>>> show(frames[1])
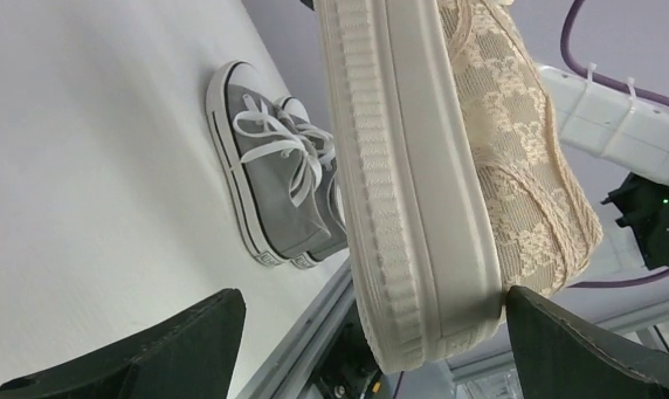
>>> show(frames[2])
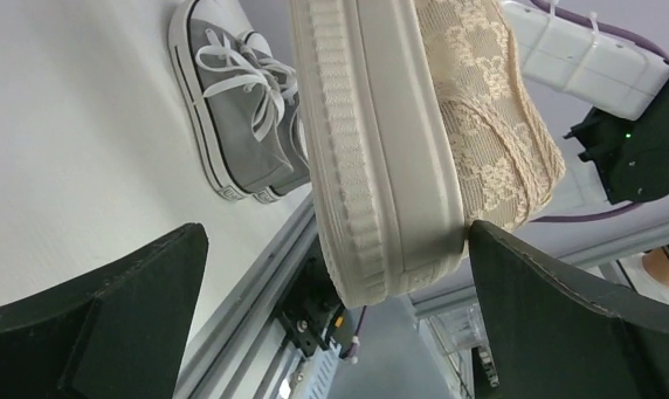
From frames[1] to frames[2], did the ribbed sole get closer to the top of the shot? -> yes
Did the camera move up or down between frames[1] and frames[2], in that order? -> down
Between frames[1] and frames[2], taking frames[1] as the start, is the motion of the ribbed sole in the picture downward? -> no
